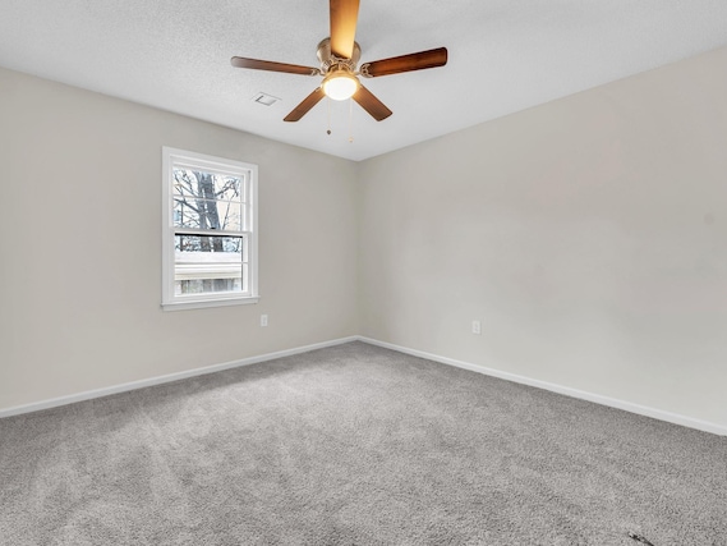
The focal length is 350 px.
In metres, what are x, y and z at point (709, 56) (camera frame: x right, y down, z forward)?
(2.19, -1.37, 2.28)

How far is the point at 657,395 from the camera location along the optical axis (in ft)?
8.21

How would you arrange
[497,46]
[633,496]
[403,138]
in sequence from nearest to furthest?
1. [633,496]
2. [497,46]
3. [403,138]

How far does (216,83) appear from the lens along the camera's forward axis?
8.55ft

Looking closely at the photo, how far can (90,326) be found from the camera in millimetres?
2721

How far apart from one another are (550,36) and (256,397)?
3211 mm

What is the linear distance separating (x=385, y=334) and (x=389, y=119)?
2.50 m

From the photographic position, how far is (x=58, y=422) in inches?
91.2

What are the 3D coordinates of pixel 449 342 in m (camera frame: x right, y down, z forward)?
(0.90, 0.73, 3.75)

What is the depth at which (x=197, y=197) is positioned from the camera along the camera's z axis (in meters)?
3.42

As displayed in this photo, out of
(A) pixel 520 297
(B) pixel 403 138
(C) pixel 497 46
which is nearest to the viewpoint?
(C) pixel 497 46

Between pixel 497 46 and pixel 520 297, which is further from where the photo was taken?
pixel 520 297

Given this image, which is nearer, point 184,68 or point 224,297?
point 184,68

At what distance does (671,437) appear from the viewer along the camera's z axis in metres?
2.22

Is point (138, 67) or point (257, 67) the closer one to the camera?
point (257, 67)

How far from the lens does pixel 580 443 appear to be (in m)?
2.15

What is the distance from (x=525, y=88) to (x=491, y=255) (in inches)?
55.5

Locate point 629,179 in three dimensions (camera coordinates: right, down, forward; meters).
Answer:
(1.92, -0.67, 2.59)

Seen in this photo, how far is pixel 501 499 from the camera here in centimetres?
163

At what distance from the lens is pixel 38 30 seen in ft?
6.57

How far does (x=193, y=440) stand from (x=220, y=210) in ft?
7.44

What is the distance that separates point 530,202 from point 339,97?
199cm

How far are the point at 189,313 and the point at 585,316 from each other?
135 inches
